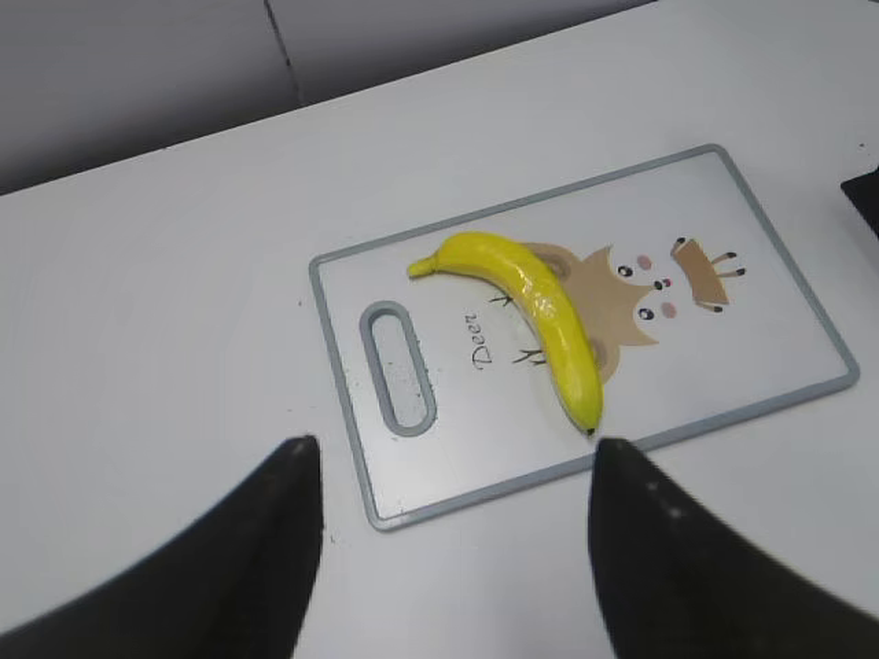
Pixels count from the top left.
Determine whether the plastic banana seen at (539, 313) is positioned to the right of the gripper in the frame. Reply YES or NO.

YES

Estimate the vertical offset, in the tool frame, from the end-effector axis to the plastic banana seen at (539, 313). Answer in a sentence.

In the gripper frame, the vertical correction needed to align with the plastic banana seen at (539, 313) is 0.106 m down.

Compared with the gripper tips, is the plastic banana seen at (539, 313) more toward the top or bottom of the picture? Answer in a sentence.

The plastic banana seen at (539, 313) is closer to the top edge than the gripper tips.

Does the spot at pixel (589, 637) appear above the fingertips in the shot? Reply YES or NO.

NO.

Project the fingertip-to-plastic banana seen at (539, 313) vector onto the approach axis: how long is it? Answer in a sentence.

The plastic banana seen at (539, 313) is 0.359 m ahead.

